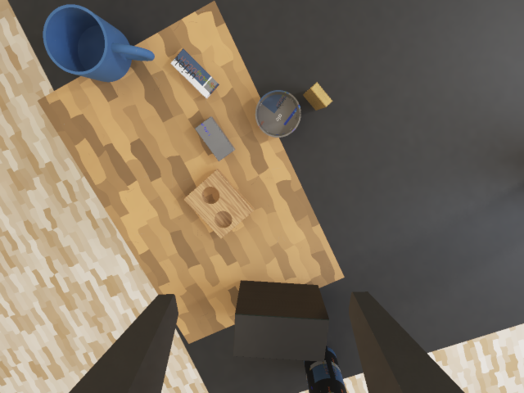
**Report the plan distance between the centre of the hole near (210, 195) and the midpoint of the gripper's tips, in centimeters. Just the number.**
8

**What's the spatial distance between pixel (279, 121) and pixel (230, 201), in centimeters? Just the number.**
13

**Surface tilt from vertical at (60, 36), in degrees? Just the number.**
0

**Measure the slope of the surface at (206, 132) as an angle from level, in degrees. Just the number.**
0

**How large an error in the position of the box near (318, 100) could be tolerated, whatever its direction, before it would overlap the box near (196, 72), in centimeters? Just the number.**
11

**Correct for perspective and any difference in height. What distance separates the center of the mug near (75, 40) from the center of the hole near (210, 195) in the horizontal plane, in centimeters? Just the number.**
23

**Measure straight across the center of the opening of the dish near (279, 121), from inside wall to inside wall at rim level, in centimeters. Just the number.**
6

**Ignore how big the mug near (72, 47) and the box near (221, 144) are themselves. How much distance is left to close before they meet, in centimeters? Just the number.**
9

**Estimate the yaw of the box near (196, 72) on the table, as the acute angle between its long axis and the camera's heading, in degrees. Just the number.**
49

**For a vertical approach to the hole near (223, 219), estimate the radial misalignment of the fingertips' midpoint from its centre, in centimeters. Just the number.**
8

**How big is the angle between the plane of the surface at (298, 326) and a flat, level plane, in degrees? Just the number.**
0

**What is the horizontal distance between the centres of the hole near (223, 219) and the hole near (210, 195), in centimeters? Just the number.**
4

